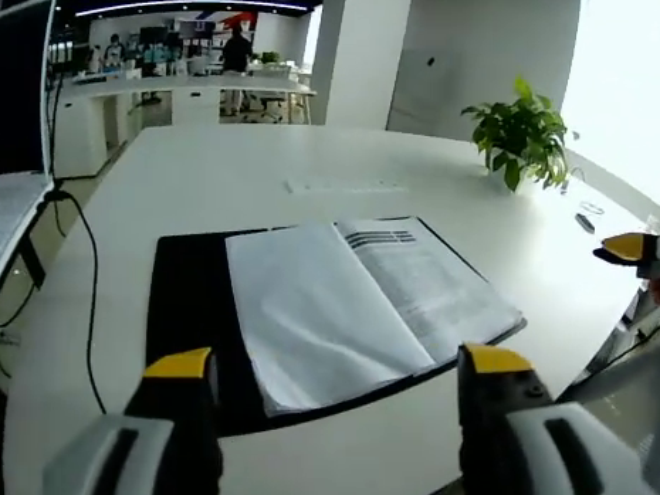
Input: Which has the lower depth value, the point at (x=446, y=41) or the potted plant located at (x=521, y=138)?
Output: potted plant located at (x=521, y=138)
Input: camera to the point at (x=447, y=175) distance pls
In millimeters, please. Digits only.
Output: 877
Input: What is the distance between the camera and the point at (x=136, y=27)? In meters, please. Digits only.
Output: 4.009
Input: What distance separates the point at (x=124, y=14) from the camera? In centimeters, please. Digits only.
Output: 375.0
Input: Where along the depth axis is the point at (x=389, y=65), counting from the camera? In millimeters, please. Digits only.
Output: 2639
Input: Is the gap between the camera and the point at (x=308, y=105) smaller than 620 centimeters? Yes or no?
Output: Yes.
